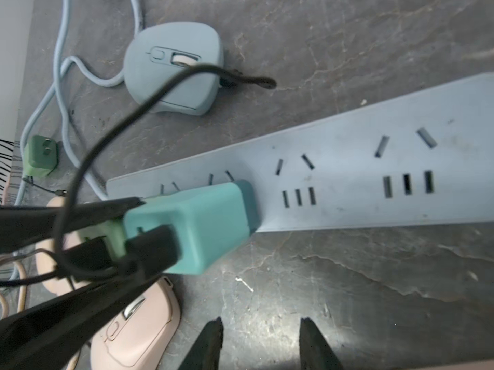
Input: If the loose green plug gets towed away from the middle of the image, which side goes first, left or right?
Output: left
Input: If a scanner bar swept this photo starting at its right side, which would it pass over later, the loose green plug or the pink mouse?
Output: the loose green plug
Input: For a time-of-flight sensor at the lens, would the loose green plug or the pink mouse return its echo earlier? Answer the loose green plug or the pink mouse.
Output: the pink mouse
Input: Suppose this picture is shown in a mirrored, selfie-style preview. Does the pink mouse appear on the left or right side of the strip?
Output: right
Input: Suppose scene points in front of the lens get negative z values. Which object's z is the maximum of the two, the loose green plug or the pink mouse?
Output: the pink mouse
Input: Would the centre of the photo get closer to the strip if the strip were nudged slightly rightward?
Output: no
